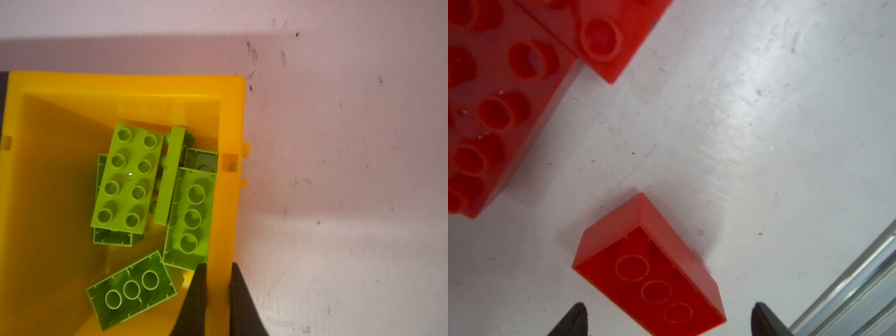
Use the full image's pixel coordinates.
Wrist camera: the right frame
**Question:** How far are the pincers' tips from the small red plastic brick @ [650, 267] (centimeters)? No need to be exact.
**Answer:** 2

